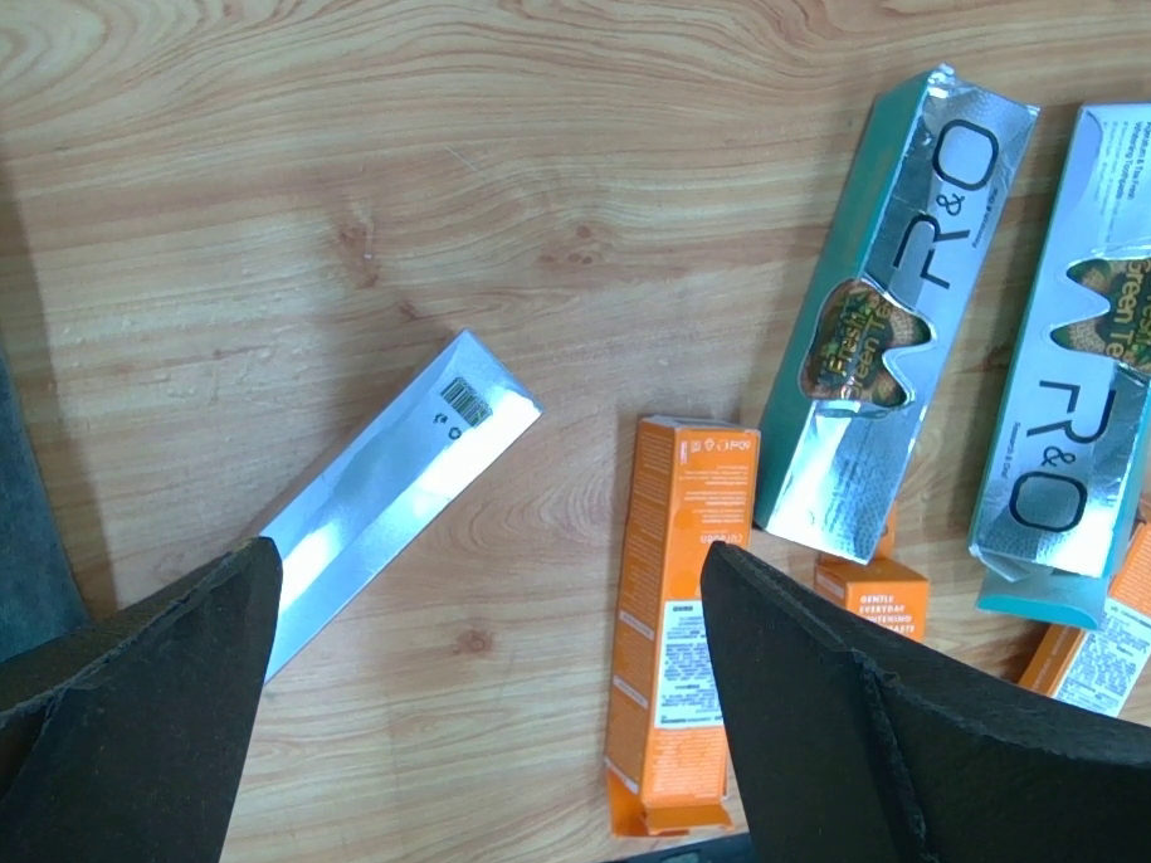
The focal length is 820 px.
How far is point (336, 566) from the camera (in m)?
0.28
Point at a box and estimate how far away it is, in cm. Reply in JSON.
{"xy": [692, 486], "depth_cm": 31.6}
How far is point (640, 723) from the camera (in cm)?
33.5
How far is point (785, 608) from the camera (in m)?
0.11
